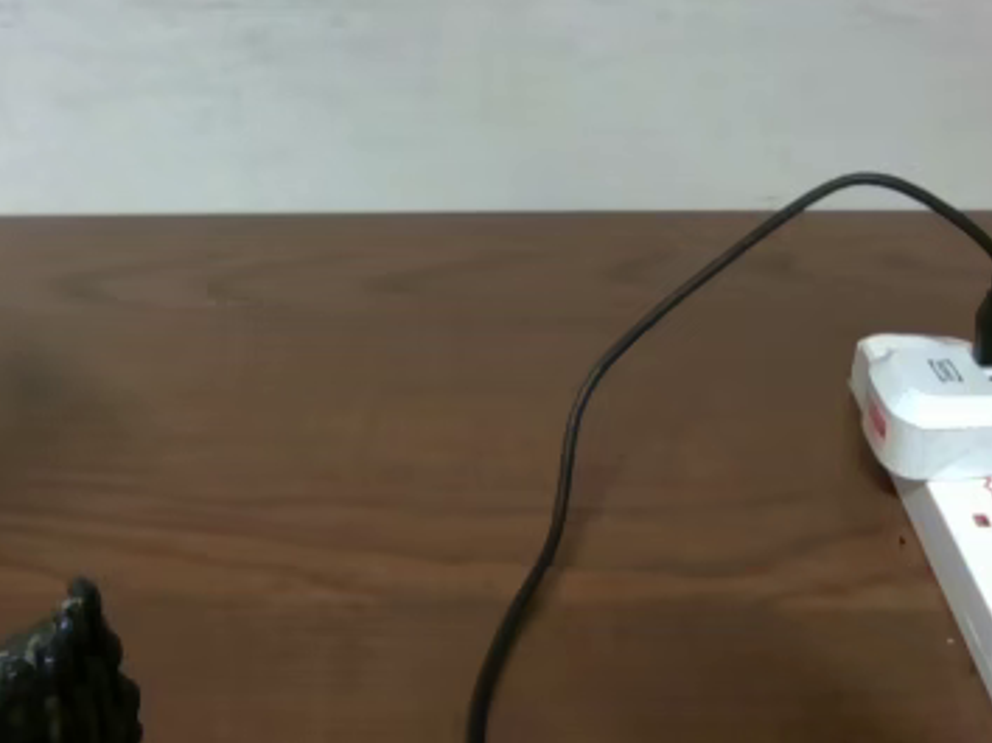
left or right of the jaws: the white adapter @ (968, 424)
Right.
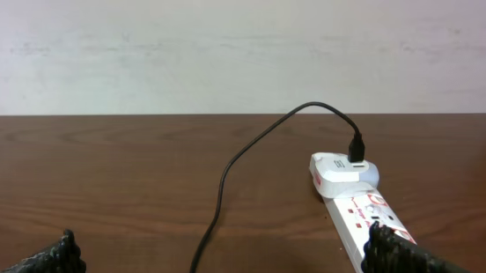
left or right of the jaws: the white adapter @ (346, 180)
Right.
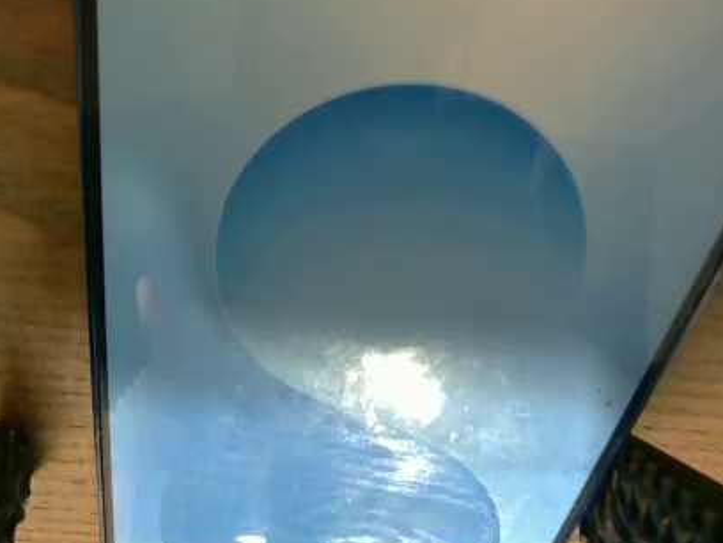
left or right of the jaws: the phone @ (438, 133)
Right.
